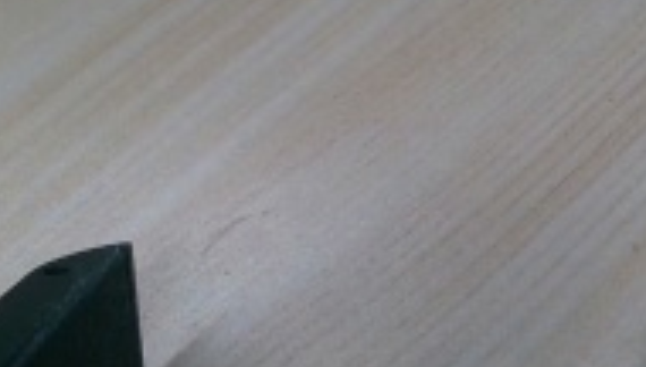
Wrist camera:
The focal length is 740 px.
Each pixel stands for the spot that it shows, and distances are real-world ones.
(1) The spot at pixel (164, 154) is how far from the spot at pixel (392, 215)? A rough figure will do.
Solution: 4 centimeters
(2) Please give distance of the spot at pixel (219, 144) from the spot at pixel (484, 15). A rough figure will do.
Solution: 6 centimeters
(3) Which is the closer of the two, the spot at pixel (171, 236) or the spot at pixel (484, 15)?
Solution: the spot at pixel (171, 236)
(4) i need the depth for the spot at pixel (392, 215)
A rough figure will do.
Solution: 12 centimeters
(5) how far is the spot at pixel (358, 314) from the spot at pixel (171, 236) in real life
A rough figure will do.
Solution: 3 centimeters
